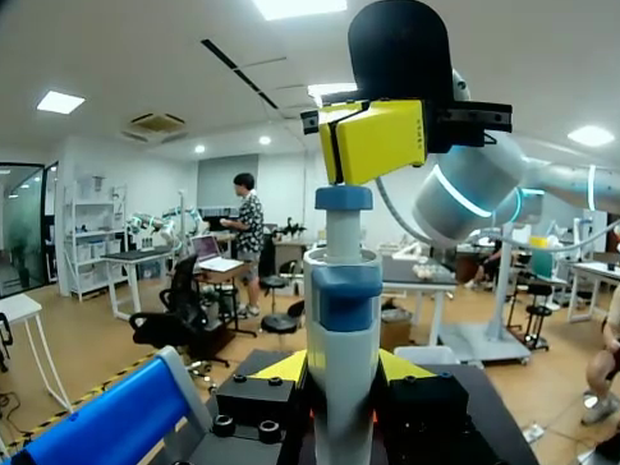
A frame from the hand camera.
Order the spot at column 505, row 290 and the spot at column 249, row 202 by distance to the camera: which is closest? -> the spot at column 505, row 290
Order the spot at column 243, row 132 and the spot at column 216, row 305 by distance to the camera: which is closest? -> the spot at column 216, row 305
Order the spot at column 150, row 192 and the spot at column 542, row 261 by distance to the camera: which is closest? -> the spot at column 542, row 261
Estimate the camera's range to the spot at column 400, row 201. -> about 5.06 m
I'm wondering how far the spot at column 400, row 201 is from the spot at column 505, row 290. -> about 3.32 m
